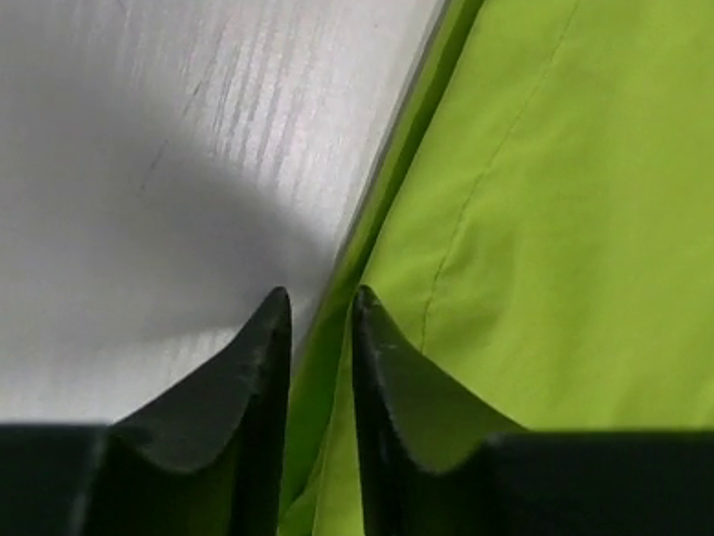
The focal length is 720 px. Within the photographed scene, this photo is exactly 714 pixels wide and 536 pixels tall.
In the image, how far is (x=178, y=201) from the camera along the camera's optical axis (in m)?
0.131

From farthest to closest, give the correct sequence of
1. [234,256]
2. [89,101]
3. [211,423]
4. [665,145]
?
[665,145] → [234,256] → [89,101] → [211,423]

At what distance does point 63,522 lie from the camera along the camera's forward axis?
0.033m

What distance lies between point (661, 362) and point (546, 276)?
54mm

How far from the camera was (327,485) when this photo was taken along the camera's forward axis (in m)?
0.169

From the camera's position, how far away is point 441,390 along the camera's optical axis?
95mm

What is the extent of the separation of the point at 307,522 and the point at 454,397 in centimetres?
9.4

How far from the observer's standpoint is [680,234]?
191mm

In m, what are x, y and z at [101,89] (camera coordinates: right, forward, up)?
(-0.043, 0.116, 0.030)

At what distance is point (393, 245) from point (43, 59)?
0.078 metres

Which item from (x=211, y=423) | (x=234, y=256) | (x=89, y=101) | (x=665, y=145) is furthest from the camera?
(x=665, y=145)

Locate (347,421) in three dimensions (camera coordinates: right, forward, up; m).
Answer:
(-0.002, 0.166, -0.034)

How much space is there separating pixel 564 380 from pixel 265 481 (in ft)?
0.385

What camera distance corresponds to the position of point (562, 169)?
16.5 centimetres

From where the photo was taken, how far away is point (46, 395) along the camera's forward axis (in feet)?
0.448

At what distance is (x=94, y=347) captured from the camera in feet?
0.449

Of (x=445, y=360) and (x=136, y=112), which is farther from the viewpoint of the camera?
(x=445, y=360)

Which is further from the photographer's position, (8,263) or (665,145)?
(665,145)

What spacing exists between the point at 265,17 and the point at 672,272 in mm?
131

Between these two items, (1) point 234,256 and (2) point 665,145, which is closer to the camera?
(1) point 234,256

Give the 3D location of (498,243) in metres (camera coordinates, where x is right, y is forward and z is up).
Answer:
(0.032, 0.164, 0.006)

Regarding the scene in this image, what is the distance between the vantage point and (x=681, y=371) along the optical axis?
20.8cm
